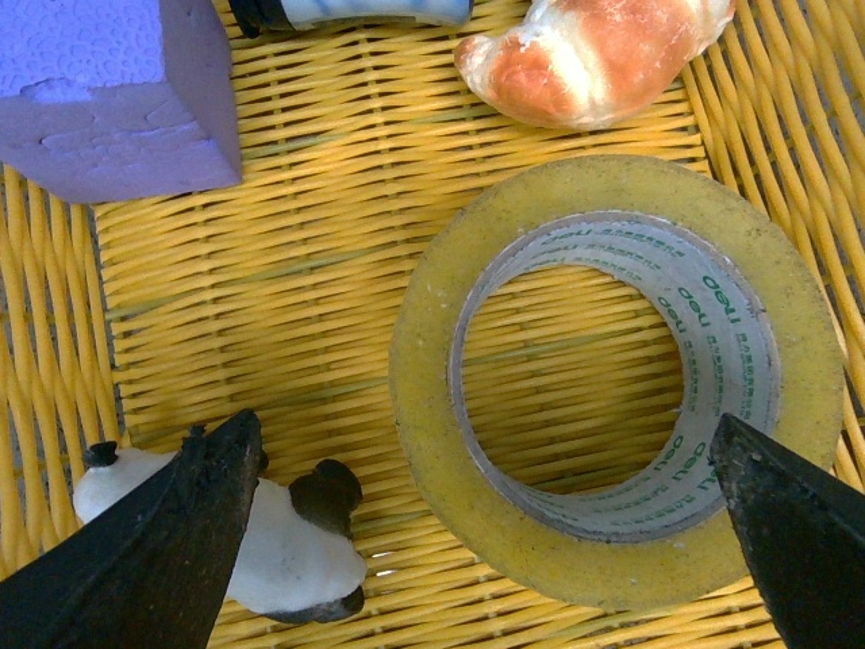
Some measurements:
**In a Ken Burns effect going from the tape at (430, 406) to the purple block at (108, 93), does the view drift right or left? Return JSON.**
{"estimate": "left"}

**Which side of the photo is the purple block at (108, 93) not on, right or left? Return JSON.**
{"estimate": "right"}

**Suppose the image is rotated 180 degrees. Which of the tape at (430, 406) or the purple block at (108, 93) would end up nearer the top edge? Return JSON.**
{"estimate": "the tape"}

